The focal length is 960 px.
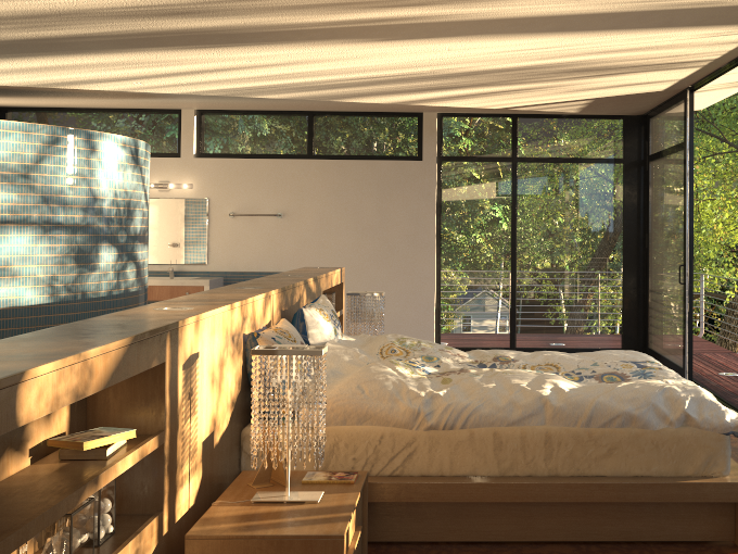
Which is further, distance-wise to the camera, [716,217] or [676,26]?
[716,217]

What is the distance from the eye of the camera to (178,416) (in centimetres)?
318

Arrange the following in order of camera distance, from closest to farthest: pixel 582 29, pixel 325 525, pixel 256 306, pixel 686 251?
pixel 325 525
pixel 256 306
pixel 582 29
pixel 686 251

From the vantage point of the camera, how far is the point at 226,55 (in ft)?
13.9

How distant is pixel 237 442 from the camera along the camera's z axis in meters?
4.01

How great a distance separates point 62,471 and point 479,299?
24.8 feet

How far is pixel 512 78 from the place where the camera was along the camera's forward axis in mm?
5970

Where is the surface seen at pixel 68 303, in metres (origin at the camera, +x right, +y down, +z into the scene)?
(-1.38, 0.12, 4.69)

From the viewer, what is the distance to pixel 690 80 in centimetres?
731

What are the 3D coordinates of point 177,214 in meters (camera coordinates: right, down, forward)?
(-1.92, -0.64, 10.02)

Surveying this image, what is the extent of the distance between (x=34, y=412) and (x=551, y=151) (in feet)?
26.9

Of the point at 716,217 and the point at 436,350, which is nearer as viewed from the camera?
the point at 436,350

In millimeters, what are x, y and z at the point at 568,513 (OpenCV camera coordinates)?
(810, 962, 3912)

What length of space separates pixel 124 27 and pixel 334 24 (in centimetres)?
82

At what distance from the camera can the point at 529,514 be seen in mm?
3925

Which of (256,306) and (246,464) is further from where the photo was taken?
(256,306)

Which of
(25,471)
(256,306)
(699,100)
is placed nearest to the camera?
(25,471)

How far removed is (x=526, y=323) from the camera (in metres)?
9.87

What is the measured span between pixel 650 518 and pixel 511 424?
683 mm

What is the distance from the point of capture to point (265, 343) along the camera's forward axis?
4.09 metres

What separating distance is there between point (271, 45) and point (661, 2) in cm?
177

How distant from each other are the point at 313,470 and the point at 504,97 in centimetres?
384

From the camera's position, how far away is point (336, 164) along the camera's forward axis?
9.87 m
